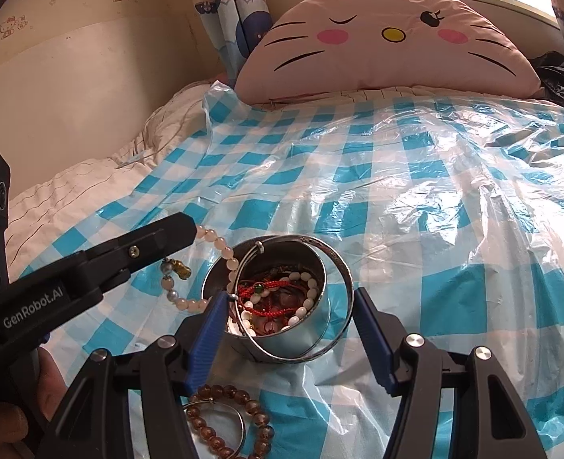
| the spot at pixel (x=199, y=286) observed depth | 9.5 inches |
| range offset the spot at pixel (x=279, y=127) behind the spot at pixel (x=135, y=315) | 15.9 inches |
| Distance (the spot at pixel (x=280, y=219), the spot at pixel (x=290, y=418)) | 8.3 inches |
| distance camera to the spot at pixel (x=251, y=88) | 29.6 inches |
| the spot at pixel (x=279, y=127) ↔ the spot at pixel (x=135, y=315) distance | 22.8 inches |
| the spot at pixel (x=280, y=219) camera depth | 11.4 inches |
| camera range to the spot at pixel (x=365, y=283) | 7.9 inches |
